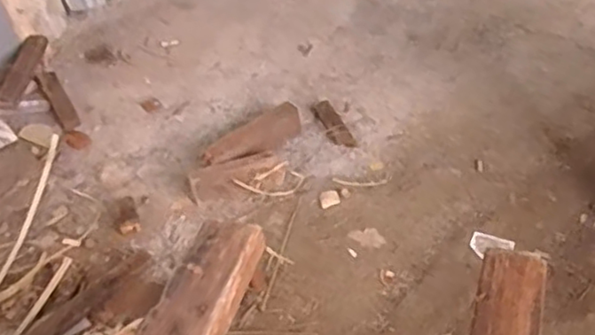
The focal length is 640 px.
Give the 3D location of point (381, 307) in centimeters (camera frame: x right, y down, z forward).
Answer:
(13.2, 21.5, 96.8)

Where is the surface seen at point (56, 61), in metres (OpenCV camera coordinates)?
(-0.485, -0.215, 1.443)

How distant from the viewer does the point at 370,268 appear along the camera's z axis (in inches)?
40.06

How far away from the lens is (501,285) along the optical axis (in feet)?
1.756

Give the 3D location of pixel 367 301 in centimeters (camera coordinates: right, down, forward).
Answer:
(11.1, 20.8, 97.7)

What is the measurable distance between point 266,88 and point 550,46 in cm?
63.7

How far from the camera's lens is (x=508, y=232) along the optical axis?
3.422 ft

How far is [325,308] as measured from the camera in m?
0.974

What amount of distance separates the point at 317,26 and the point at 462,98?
41.4 centimetres

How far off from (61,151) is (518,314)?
3.136 ft

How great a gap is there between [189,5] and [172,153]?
488 millimetres

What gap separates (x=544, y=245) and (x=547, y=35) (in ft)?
2.032

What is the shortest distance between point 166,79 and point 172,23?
0.608ft

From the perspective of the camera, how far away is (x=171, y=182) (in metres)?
1.197

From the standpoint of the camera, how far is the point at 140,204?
3.768ft

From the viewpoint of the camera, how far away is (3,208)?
1.144 meters

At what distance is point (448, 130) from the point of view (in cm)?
122.4

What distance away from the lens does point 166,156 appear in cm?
124.0
